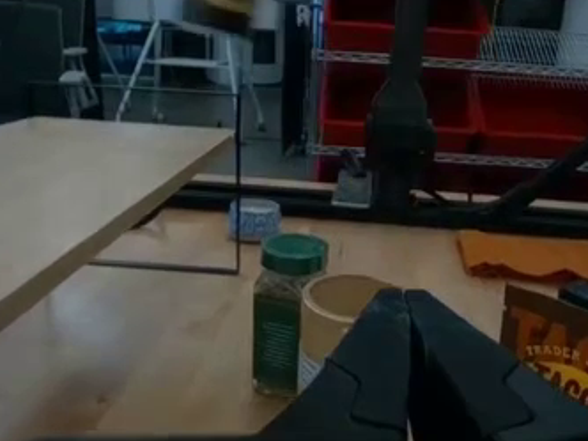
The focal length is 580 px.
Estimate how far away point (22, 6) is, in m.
2.699
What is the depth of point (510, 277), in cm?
63.7
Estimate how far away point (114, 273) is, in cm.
58.1
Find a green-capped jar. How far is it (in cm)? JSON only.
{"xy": [294, 254], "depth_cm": 37.5}
